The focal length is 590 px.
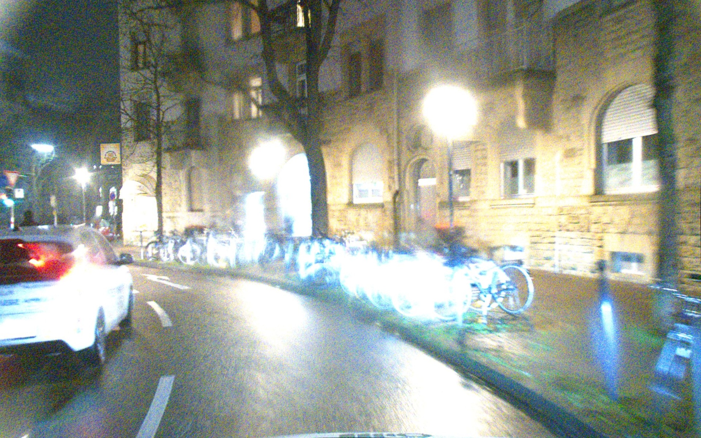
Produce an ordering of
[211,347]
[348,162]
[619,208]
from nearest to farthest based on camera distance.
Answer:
1. [211,347]
2. [619,208]
3. [348,162]

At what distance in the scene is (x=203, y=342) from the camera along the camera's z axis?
7340 mm

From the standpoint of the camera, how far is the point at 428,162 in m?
18.0

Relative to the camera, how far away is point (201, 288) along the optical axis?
44.2ft

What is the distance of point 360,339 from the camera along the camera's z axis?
7.77 m

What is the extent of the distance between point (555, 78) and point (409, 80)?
578 cm

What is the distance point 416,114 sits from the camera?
18057 millimetres

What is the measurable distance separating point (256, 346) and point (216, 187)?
68.1ft

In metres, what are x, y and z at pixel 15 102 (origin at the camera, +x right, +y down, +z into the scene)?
(-3.21, -1.01, 5.55)

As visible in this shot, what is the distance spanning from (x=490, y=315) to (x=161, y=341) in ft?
15.4

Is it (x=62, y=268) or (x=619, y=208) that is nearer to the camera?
(x=62, y=268)

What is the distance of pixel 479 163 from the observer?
15.9 metres

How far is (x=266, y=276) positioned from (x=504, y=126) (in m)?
7.14

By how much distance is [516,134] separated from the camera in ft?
49.0

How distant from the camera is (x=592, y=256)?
12.2 meters

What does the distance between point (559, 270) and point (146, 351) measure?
9574 mm

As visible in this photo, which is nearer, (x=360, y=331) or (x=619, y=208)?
(x=360, y=331)

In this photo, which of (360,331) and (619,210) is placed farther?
(619,210)

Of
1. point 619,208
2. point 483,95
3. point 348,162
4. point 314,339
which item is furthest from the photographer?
point 348,162

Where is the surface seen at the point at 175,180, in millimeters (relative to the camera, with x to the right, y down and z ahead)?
(-8890, -1653, 29042)

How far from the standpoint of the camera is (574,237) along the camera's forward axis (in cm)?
1281

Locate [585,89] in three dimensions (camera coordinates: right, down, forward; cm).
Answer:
(484, -254, 1247)

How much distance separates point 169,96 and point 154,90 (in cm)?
126
